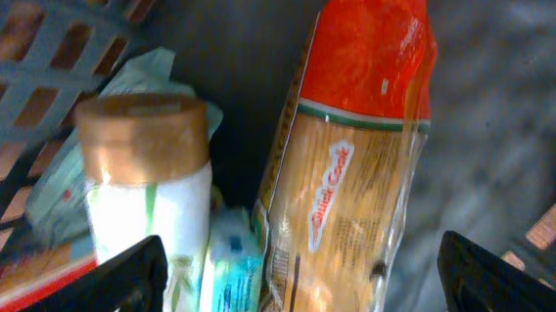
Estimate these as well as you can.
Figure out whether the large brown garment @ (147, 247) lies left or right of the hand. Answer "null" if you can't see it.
null
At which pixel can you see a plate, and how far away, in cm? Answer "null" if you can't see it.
null
